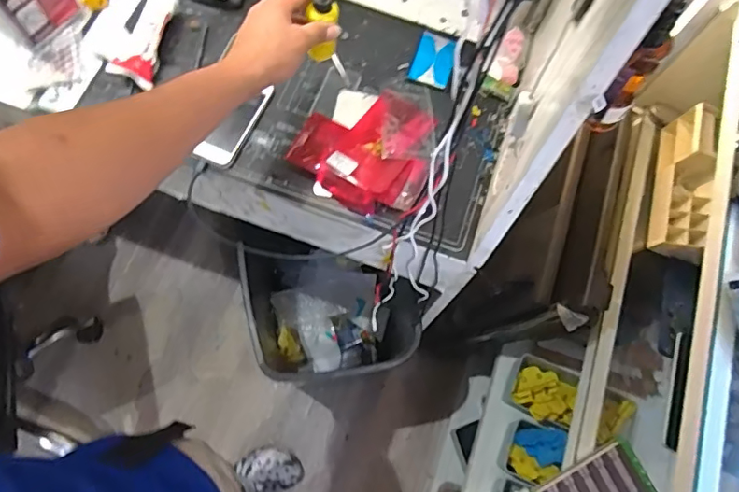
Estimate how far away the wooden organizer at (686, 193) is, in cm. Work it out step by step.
Opposite edges: (700, 102), (679, 259)
Actual span: about 24.9 cm
Span in the image = sqrt((700 - 679)^2 + (259 - 102)^2) = 158 px
Focal length: about 520 px
Distance = focal length * actual span / span in the image = 520 * 24.9 / 158 = 81.9 cm
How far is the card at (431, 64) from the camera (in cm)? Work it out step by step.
Opposite edges: (440, 36), (425, 85)
Actual span: about 7.2 cm
Span in the image = sqrt((440 - 425)^2 + (85 - 36)^2) = 51 px
Distance = focal length * actual span / span in the image = 520 * 7.2 / 51 = 73.4 cm
